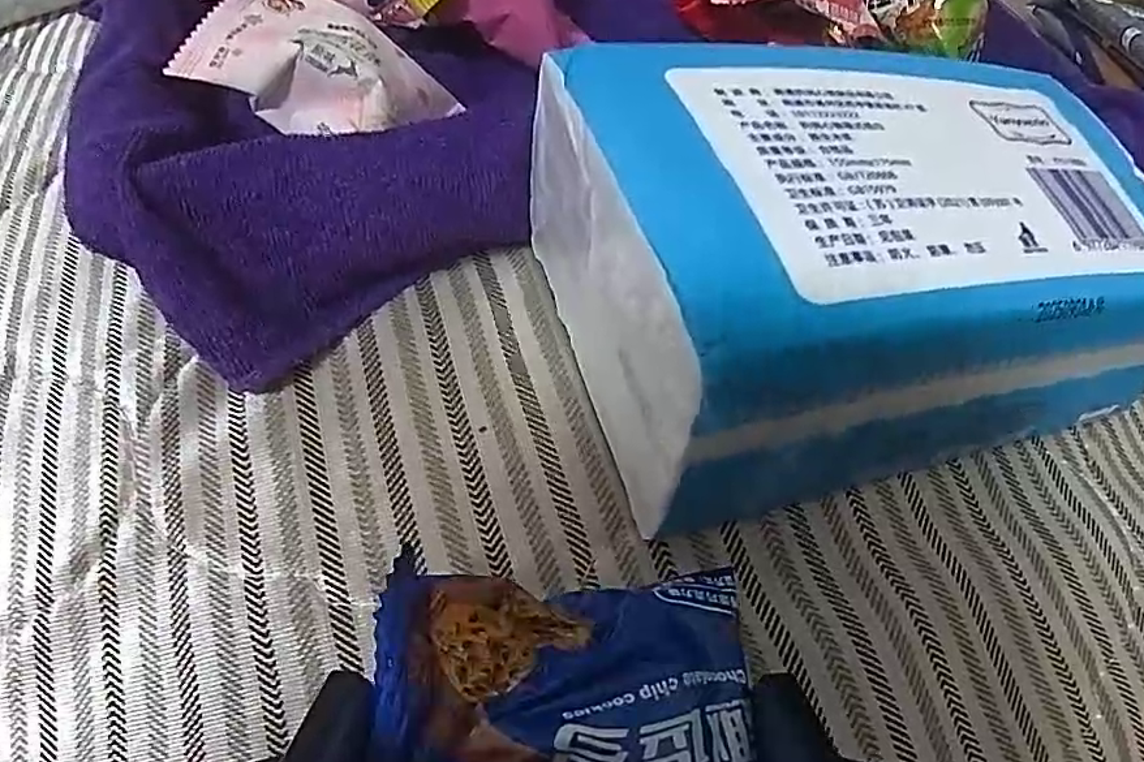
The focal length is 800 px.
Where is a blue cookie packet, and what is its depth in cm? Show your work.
Location: (585, 723)
Endpoints: (372, 722), (750, 718)
Apparent size = sqrt((750 - 372)^2 + (722 - 718)^2) = 378 px
Real size ≈ 5.3 cm
Distance from the camera = focal length * real size / apparent size = 800 * 5.3 / 378 = 11.2 cm
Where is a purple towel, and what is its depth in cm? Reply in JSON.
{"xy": [266, 241], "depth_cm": 15.4}
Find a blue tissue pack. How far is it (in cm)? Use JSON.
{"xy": [817, 271], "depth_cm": 11.8}
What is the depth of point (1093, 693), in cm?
14.7
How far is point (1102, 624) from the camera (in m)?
0.155
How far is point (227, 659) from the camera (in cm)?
13.7
